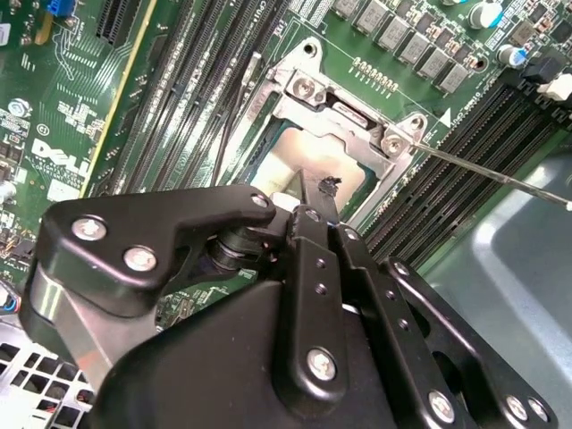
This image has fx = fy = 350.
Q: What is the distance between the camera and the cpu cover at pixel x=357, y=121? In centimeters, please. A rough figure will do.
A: about 15 cm
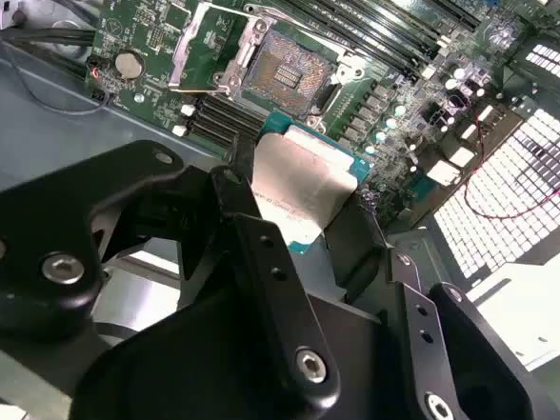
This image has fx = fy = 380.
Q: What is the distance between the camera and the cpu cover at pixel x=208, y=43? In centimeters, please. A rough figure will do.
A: about 28 cm
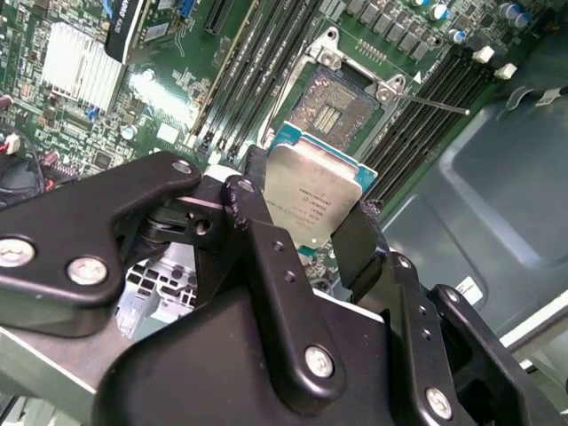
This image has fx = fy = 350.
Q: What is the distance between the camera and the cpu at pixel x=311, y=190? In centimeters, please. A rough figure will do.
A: about 15 cm
